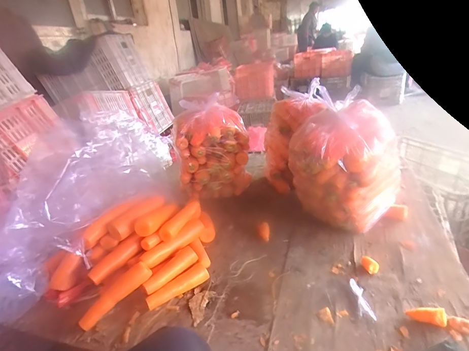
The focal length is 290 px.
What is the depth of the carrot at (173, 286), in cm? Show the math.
Opposite edges: (148, 307), (206, 268)
Actual size ≈ 15.8 cm
Size in the image = √((206 − 148)² + (307 − 268)²) = 70 px
Depth = focal length × actual size ÷ size in the image = 290 × 15.8 ÷ 70 = 65.5 cm
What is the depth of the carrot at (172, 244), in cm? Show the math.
Opposite edges: (145, 264), (202, 223)
Actual size ≈ 17.6 cm
Size in the image = √((202 − 145)² + (264 − 223)²) = 70 px
Depth = focal length × actual size ÷ size in the image = 290 × 17.6 ÷ 70 = 72.9 cm
